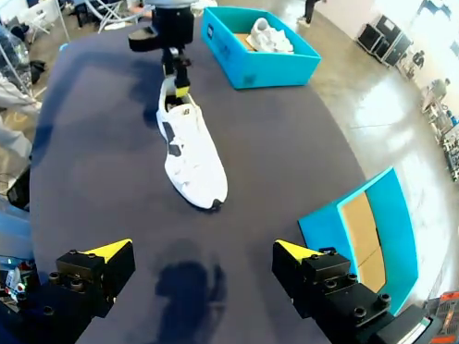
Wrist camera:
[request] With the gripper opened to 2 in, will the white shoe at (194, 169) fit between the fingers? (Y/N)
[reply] N
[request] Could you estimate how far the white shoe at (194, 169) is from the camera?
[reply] approx. 35.9 cm
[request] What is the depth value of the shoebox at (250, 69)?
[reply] approx. 47.7 cm
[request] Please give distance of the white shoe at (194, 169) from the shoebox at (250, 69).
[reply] approx. 33.7 cm
